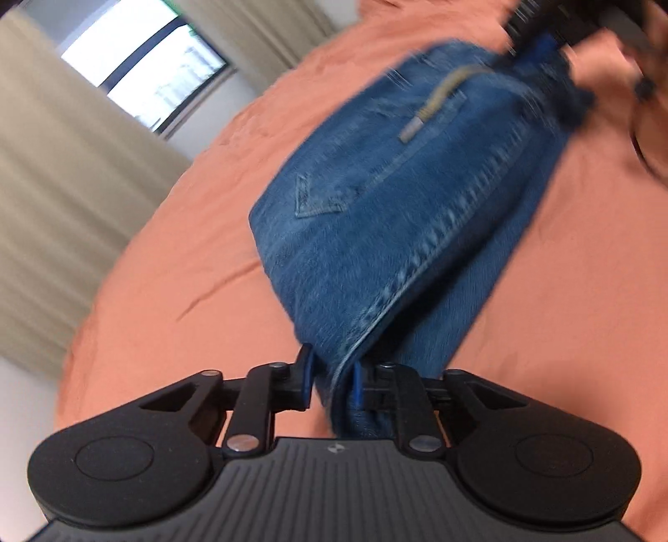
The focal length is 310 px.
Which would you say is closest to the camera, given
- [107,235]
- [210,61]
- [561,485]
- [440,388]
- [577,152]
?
[561,485]

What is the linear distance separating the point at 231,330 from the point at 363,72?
46.1cm

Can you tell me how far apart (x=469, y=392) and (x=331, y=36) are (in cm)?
199.8

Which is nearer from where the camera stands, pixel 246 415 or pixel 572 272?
pixel 246 415

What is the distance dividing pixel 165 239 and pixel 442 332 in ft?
1.827

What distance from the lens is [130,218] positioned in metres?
1.146

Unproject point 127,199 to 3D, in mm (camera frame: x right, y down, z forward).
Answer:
(-940, -343, 1117)

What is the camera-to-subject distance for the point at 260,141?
0.510 metres

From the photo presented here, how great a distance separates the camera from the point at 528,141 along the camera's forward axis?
6.21 inches

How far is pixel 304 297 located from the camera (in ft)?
0.543

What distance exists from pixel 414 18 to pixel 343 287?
0.680 meters

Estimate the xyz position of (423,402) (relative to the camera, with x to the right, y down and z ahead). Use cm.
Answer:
(2.3, 3.4, 7.7)

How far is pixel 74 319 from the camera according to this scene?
107.9 centimetres

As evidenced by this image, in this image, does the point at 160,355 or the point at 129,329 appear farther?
the point at 129,329

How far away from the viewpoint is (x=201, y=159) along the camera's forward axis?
747mm

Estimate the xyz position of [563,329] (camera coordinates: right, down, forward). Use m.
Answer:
(0.104, 0.024, 0.116)

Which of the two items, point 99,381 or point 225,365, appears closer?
point 225,365

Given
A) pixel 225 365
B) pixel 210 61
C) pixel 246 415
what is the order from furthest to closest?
pixel 210 61, pixel 225 365, pixel 246 415

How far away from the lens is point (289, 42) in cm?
129.5

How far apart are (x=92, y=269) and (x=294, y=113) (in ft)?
4.056

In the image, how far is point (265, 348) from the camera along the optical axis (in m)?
0.227

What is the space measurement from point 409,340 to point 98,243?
4.818 ft

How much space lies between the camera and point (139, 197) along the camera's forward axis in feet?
3.759
